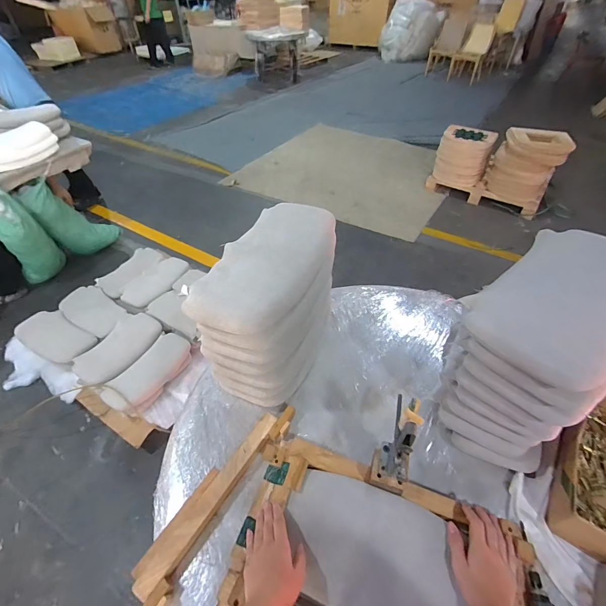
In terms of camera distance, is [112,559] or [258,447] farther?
[112,559]

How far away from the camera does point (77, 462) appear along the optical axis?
156.1 centimetres

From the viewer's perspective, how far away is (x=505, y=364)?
20.29 inches

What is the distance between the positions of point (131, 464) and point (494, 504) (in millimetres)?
1508

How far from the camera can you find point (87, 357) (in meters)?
1.694

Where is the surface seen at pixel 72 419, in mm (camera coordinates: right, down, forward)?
(-1221, 621, 1696)

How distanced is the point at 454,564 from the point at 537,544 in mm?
205

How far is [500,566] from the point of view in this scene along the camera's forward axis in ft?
1.775

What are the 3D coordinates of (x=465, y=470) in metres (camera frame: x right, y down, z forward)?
(0.377, 0.390, 0.741)

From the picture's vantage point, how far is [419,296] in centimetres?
116.2

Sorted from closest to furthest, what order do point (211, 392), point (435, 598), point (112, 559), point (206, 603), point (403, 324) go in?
point (435, 598)
point (206, 603)
point (211, 392)
point (403, 324)
point (112, 559)

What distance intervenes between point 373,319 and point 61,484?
5.379ft

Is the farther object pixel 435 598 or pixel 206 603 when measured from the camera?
pixel 206 603

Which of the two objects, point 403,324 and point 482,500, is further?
point 403,324

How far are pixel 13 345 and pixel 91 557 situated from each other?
124.6cm

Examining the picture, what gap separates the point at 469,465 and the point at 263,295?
2.035 ft

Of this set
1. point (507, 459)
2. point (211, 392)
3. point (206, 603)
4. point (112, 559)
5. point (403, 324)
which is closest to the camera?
point (206, 603)

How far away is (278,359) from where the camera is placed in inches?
28.80

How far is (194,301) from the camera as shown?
64.1cm

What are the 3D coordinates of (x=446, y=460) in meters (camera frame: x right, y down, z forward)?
(0.339, 0.372, 0.756)

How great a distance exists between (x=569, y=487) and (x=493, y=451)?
5.39 inches

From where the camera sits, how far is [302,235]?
2.514 feet

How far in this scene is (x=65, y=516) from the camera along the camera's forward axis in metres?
1.388
